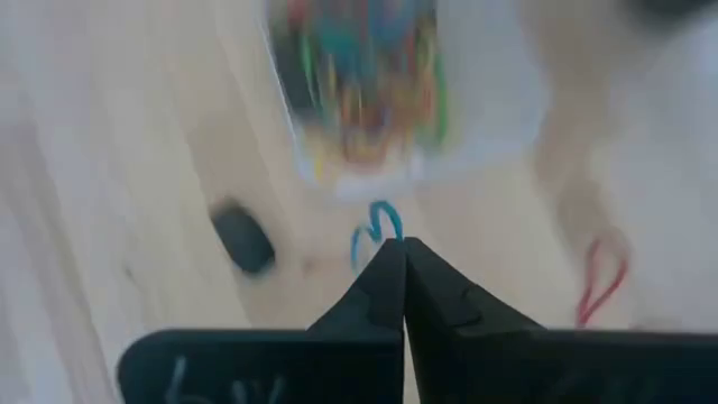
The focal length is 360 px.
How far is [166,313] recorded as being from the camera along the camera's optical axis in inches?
9.36

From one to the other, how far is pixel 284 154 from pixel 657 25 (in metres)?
0.331

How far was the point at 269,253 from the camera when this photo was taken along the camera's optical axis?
0.241 meters

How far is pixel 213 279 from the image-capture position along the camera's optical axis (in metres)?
0.243

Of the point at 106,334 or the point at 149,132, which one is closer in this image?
the point at 106,334

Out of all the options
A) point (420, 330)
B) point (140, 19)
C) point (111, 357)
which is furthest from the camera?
point (140, 19)

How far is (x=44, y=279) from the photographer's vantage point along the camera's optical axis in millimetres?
234

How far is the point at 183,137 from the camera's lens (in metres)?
0.255

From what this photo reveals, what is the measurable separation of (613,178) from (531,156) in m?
0.068

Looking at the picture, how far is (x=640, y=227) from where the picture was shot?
277mm

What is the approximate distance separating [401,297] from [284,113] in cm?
22.0

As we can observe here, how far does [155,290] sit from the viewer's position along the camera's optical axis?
0.785ft

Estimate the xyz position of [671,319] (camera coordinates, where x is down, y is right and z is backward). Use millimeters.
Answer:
(87, 234, -269)

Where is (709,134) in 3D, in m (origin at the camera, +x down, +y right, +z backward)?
(-0.056, 0.287, -0.295)

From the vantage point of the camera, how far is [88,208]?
0.242 m

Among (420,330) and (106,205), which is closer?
(420,330)

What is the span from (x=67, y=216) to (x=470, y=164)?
11.10 inches

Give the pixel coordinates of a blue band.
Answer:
[373, 230]
